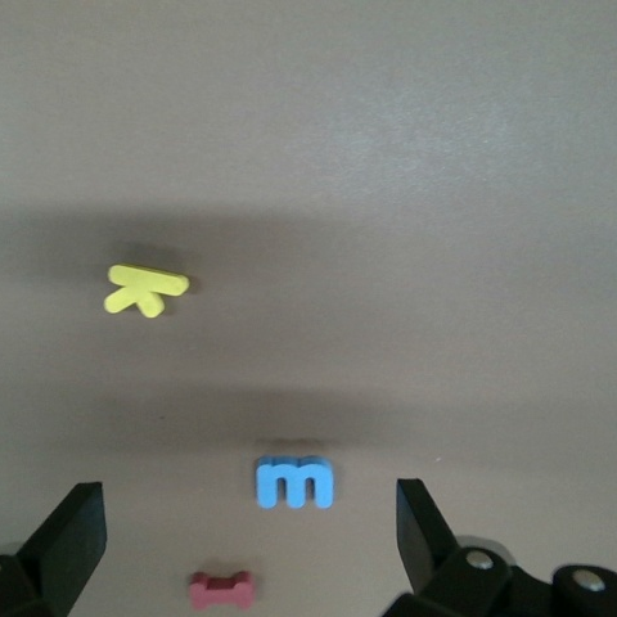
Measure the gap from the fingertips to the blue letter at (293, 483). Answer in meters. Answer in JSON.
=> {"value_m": 0.079}
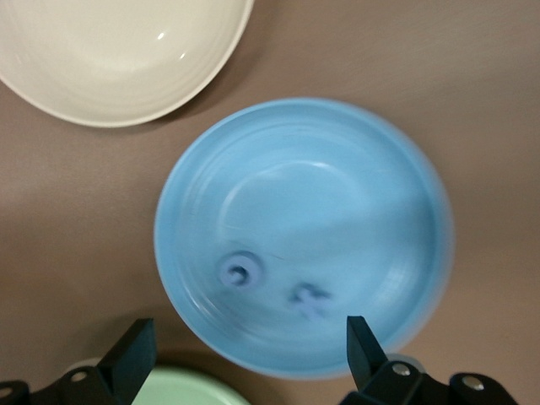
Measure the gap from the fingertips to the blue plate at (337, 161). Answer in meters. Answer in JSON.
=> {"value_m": 0.122}
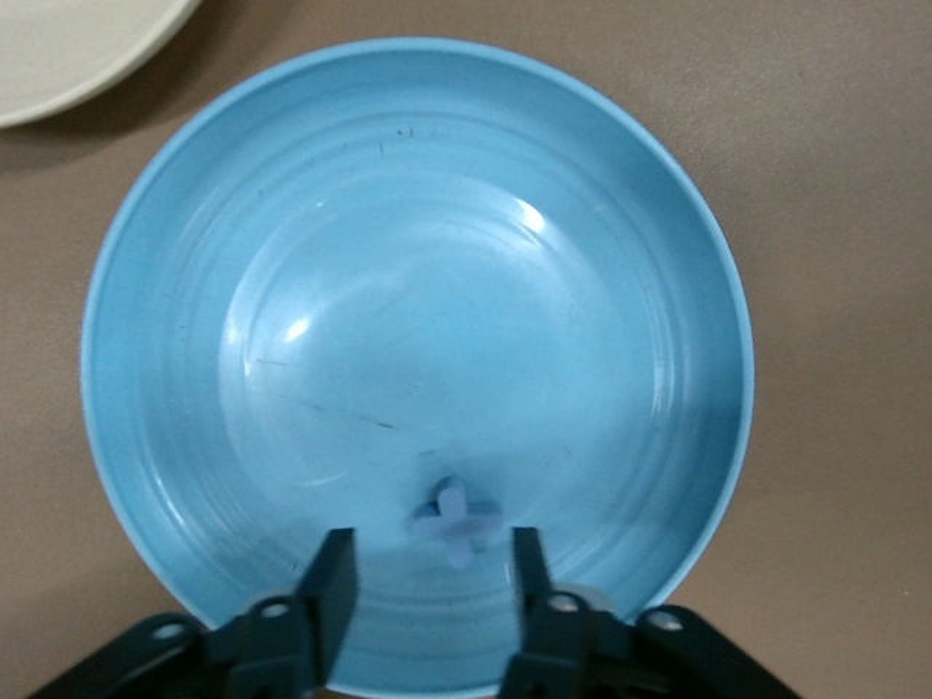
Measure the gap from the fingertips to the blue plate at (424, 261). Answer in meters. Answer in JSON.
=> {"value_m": 0.090}
